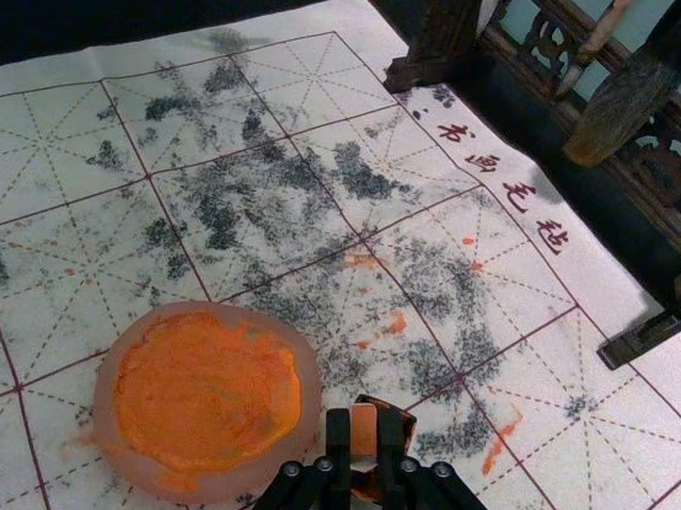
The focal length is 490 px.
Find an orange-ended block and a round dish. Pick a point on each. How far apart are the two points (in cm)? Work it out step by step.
Orange-ended block: pixel (365, 430), depth ≈ 15.2 cm
Round dish: pixel (207, 396), depth ≈ 21.5 cm
Difference across the image ≈ 6.7 cm
Depth difference = 21.5 - 15.2 = 6.3 cm
Total distance = √(difference across the image² + depth difference²) = √(6.7² + 6.3²) = 9.2 cm
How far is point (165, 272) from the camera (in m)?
0.271
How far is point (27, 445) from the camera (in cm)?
21.5
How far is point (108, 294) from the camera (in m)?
0.259
